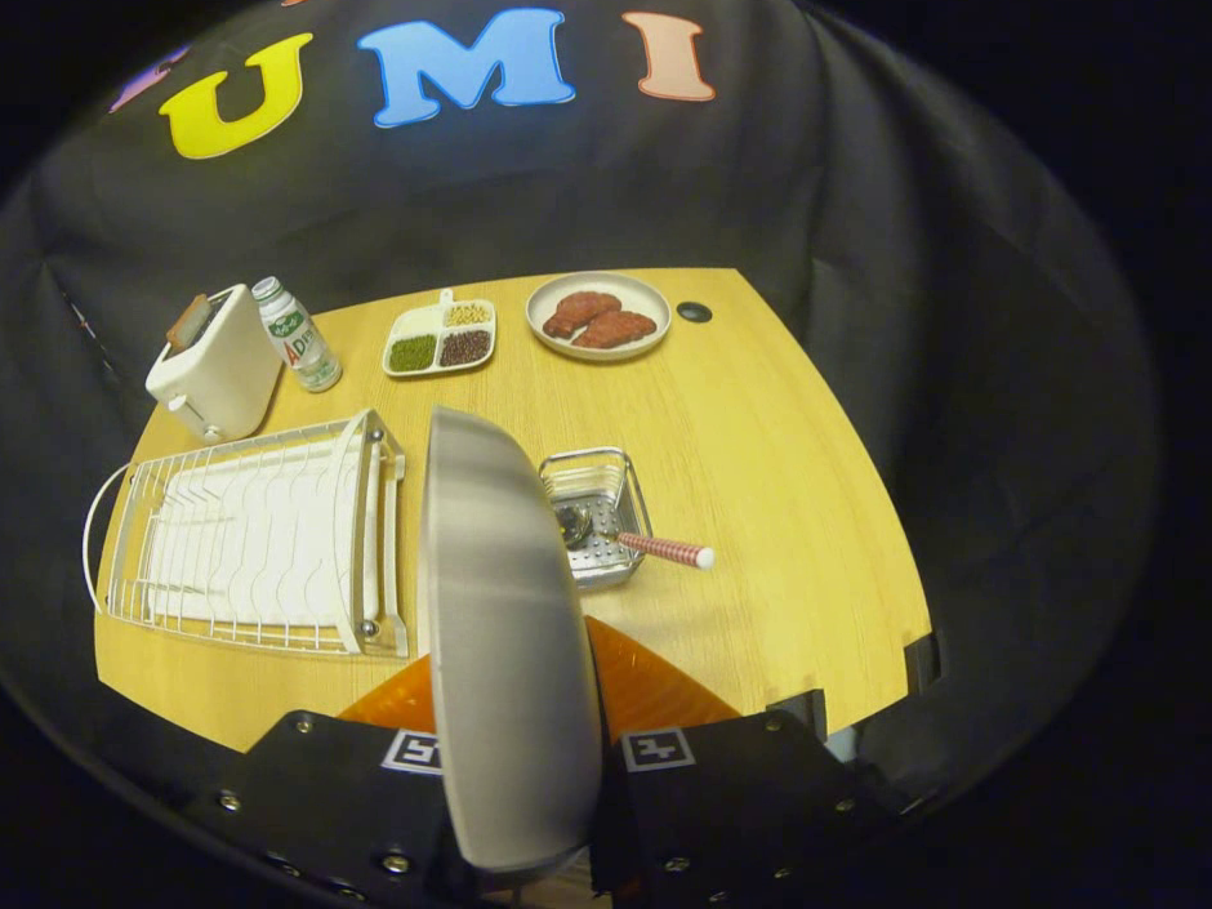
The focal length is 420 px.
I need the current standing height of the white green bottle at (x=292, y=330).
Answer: 204 millimeters.
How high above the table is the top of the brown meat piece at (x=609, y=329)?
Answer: 25 millimeters.
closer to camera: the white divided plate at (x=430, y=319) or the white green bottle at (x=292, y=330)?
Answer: The white green bottle.
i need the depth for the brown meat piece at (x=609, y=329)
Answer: 526 millimeters.
